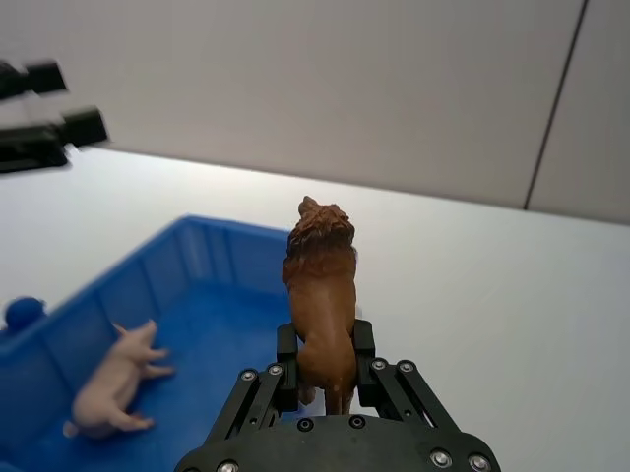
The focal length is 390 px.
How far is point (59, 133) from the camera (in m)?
0.20
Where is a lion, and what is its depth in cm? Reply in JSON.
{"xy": [320, 285], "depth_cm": 16.4}
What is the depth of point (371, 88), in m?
0.52
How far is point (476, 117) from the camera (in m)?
0.48
